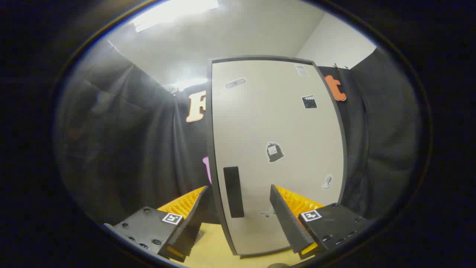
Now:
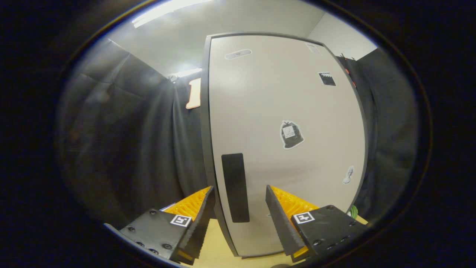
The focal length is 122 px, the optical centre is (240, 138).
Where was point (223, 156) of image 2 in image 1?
[224, 168]
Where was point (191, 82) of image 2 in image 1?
[191, 96]
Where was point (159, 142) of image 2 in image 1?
[161, 152]
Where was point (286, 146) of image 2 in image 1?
[270, 160]
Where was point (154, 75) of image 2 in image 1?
[156, 88]
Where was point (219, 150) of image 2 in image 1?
[221, 164]
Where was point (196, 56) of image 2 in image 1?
[196, 67]
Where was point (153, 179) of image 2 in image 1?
[154, 187]
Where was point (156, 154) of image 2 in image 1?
[158, 163]
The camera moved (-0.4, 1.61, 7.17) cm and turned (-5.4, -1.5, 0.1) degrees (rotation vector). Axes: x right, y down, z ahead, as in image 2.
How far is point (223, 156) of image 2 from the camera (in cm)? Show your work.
In image 1: (224, 168)
Lens distortion: small
Without the rotation = (224, 168) rotated by (5.4, 1.5, -0.1) degrees = (228, 156)
Disparity in x = 228 - 223 = 5 px, too small to triangulate
Estimated depth ~ 19.1 cm
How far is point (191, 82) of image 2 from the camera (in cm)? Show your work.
In image 1: (191, 96)
Lens distortion: too large to triangulate
Estimated depth ~ 89.7 cm
